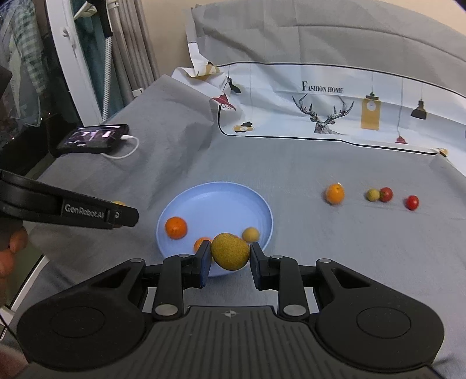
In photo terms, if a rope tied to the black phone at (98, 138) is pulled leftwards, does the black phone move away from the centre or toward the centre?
Away from the centre
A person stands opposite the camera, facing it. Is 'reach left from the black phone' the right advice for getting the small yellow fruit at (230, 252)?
Yes
